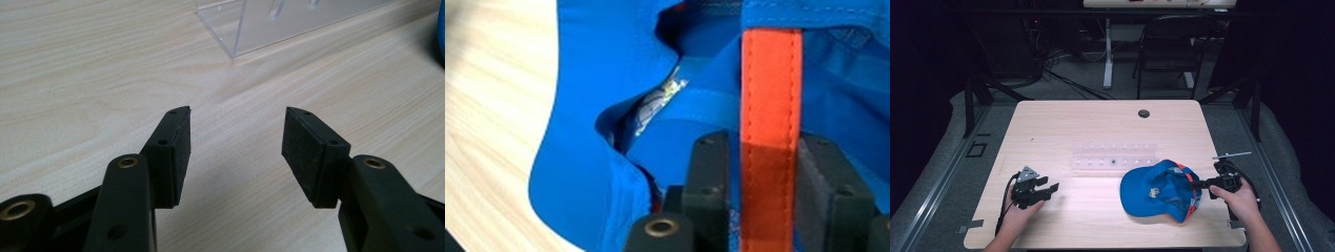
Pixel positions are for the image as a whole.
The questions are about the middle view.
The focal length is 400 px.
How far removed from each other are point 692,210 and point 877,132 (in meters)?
0.084

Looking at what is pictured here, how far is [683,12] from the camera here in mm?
197

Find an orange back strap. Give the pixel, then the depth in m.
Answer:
[770, 102], 0.095 m

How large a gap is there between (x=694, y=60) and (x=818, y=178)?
0.449 ft

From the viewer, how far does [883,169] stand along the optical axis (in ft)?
0.403

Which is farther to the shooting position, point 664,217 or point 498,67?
point 498,67

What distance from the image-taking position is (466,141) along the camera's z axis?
375mm

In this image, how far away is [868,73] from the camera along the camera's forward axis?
13.4 centimetres

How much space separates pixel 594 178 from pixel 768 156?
0.570ft

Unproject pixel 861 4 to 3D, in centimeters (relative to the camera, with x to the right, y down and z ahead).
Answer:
(4.7, -3.0, 9.3)

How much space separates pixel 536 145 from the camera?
30.7 cm

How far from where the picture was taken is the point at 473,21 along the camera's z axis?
41.8 cm

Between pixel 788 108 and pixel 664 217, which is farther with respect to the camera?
pixel 788 108

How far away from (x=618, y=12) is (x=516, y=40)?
0.148 m

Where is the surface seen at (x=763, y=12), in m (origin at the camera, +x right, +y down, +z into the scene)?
(0.023, -0.028, 0.096)

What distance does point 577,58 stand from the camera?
28.2 cm

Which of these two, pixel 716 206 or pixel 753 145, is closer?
pixel 716 206

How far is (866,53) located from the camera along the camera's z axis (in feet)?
0.439
